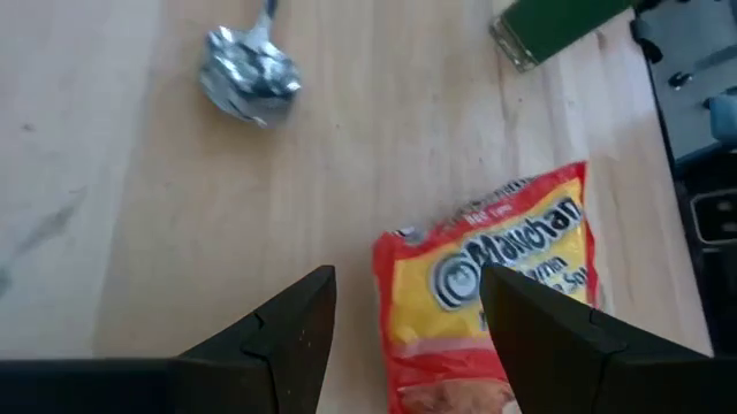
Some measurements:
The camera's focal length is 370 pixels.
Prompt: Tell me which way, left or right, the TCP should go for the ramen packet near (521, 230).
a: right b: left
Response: a

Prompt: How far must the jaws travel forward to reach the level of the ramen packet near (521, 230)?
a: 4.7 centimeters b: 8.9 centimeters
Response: a

